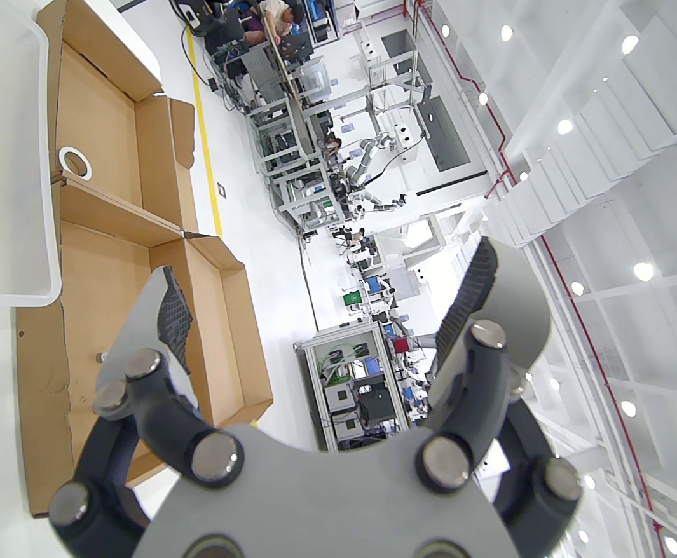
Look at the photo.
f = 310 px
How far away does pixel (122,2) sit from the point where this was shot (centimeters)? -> 73.6 centimeters
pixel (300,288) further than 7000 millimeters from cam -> No
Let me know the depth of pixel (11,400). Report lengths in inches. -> 10.4 inches
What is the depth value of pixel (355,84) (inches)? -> 208.6 inches
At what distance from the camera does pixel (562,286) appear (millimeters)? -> 4894 millimeters
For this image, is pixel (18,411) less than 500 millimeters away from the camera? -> Yes
